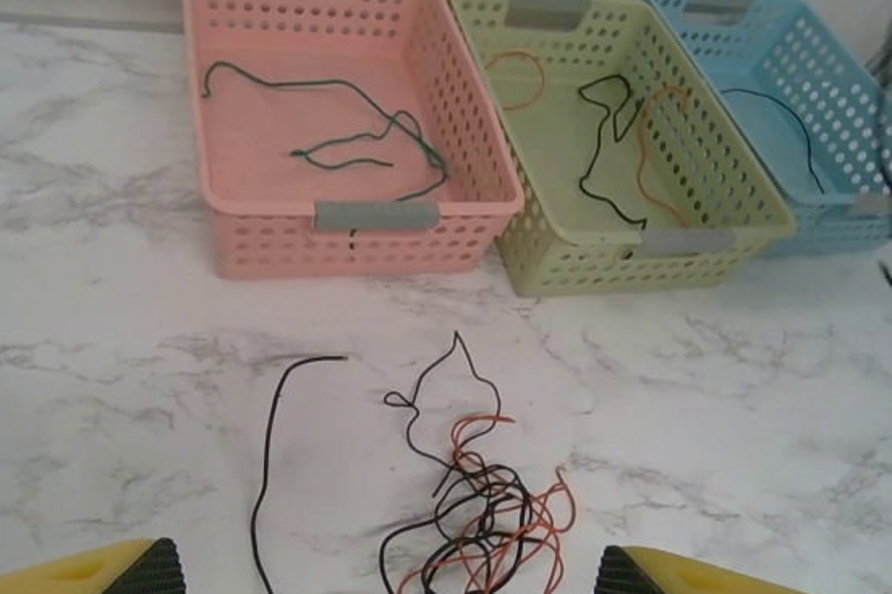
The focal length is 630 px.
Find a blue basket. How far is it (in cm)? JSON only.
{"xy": [766, 46], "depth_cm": 69.4}
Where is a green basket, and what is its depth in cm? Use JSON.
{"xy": [569, 245], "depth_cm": 42.7}
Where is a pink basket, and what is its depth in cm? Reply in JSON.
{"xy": [292, 219], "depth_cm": 38.8}
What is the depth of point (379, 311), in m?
0.46
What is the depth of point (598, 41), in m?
0.61
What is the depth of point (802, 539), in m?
0.43
